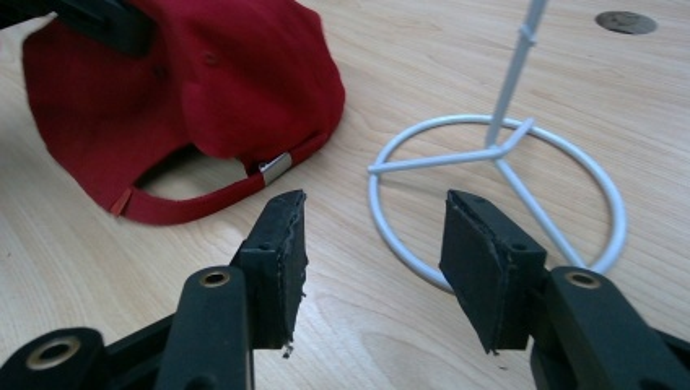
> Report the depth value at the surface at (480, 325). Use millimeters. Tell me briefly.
In this image, the depth of the surface at (480, 325) is roughly 81 mm.
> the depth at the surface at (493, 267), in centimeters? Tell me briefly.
The estimated depth of the surface at (493, 267) from the camera is 7 cm.
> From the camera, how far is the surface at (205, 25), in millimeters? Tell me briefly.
The z-distance from the camera to the surface at (205, 25) is 164 mm.
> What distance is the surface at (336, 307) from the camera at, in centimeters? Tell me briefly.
Measured from the camera, the surface at (336, 307) is 16 cm away.
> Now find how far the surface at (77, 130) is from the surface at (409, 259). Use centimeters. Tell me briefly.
The real-world distance between the surface at (409, 259) and the surface at (77, 130) is approximately 22 cm.
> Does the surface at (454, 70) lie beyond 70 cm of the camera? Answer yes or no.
No.
